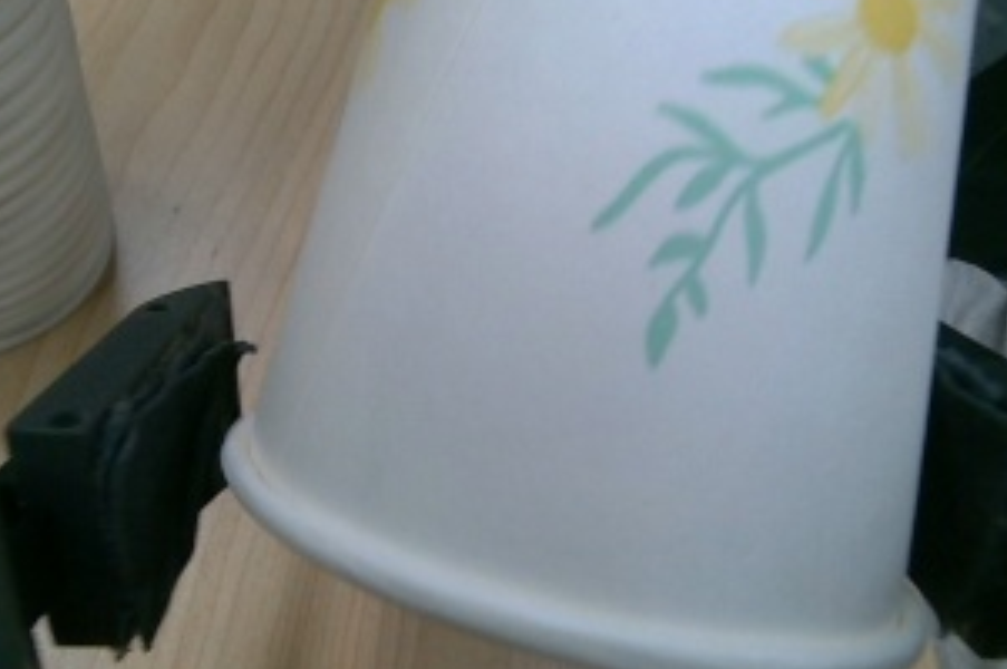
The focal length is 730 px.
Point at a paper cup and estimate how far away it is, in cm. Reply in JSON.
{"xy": [577, 439], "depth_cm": 5.9}
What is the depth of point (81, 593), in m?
0.068
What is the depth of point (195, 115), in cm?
22.0
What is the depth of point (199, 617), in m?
0.152
